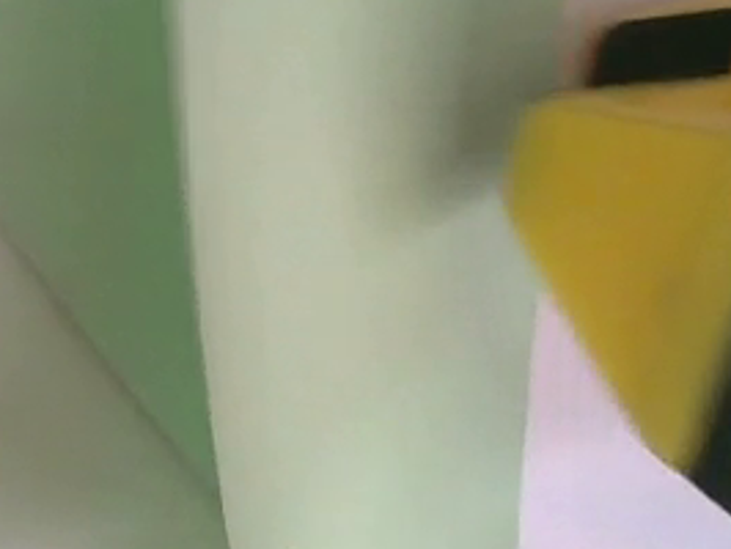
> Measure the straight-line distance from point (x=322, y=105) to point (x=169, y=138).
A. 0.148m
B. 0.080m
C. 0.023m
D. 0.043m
C
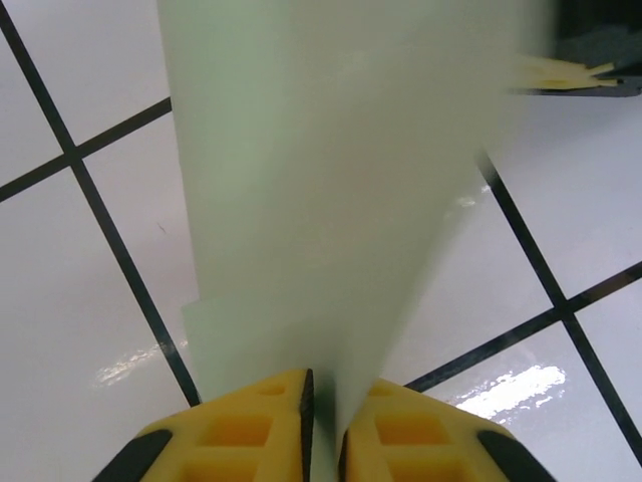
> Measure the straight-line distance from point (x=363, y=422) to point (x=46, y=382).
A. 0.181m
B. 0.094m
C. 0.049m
B
